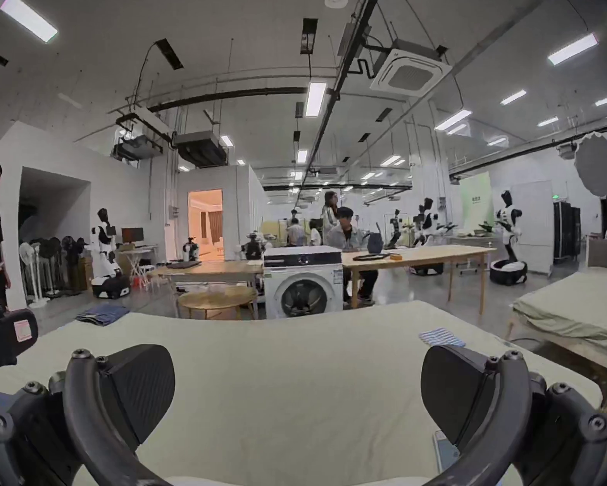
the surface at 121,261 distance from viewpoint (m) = 3.786
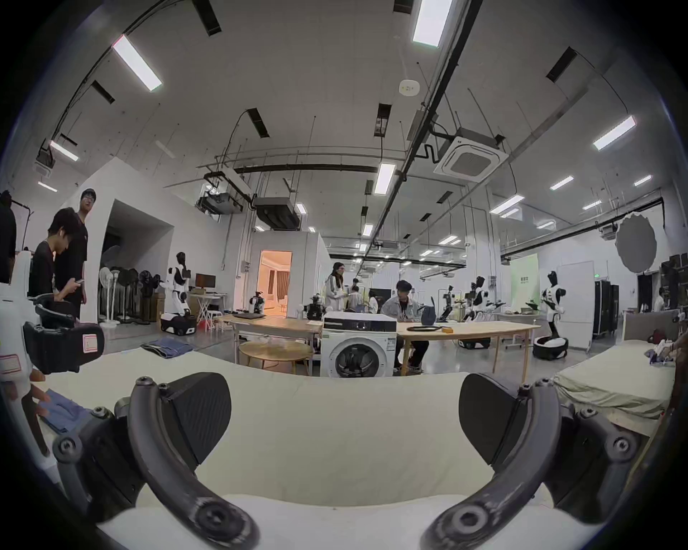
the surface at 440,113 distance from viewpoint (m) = 3.473
